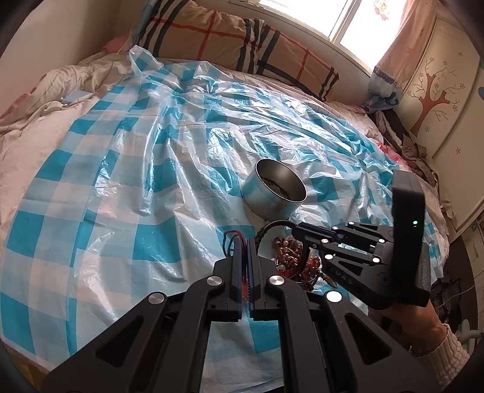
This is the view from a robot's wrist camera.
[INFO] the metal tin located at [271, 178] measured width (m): 0.089
